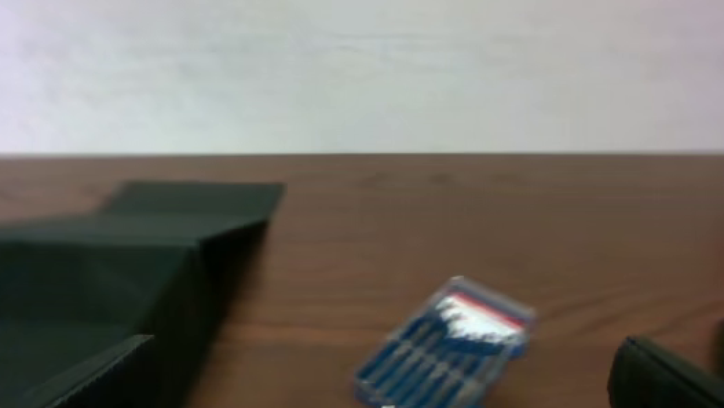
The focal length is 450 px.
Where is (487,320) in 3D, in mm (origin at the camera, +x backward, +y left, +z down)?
(-336, -96, 88)

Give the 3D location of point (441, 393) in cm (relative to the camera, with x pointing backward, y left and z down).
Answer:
(-28.1, -5.1, 12.1)

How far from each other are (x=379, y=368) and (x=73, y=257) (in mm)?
224

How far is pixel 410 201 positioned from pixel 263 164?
0.210m

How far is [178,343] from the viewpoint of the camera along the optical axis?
0.280 metres

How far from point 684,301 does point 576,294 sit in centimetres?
8.5

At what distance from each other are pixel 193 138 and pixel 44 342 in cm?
34.0

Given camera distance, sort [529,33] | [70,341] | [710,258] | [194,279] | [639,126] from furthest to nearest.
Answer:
[639,126] → [529,33] → [710,258] → [70,341] → [194,279]

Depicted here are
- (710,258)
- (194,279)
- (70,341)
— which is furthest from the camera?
(710,258)

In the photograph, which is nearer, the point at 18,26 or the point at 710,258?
the point at 710,258

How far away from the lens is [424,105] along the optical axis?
1.887 feet

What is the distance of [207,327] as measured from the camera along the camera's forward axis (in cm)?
31.5

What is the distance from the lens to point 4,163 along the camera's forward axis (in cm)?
60.8

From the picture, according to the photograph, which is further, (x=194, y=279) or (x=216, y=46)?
(x=216, y=46)

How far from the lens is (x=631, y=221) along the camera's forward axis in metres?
0.454

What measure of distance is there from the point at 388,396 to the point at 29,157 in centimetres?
61.7

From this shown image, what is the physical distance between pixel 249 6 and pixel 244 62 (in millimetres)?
66

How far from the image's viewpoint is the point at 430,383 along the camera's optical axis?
0.288 metres

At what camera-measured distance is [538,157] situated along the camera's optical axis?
0.590 meters

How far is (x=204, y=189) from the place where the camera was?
53.3 centimetres

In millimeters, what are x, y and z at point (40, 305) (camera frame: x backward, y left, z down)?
(-334, 239, 76)

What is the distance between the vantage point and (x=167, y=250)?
0.297m

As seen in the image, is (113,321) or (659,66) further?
(659,66)
